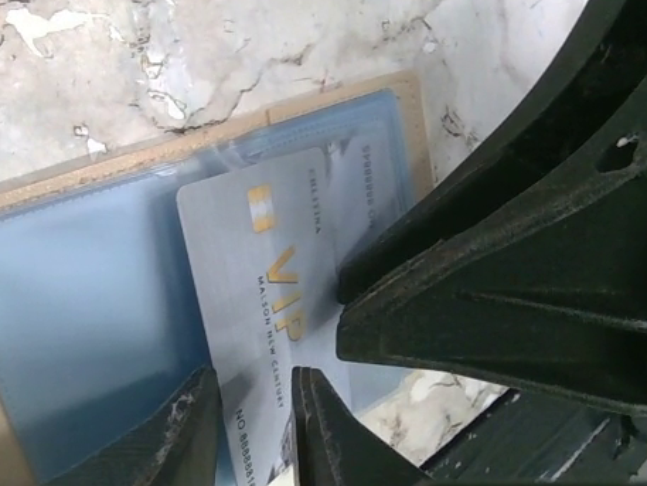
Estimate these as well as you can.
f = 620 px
**Question:** What is the distance that the fingertips are from the silvery grey card @ column 255, row 217?
Options: 4.4 centimeters | 6.2 centimeters
**Answer:** 4.4 centimeters

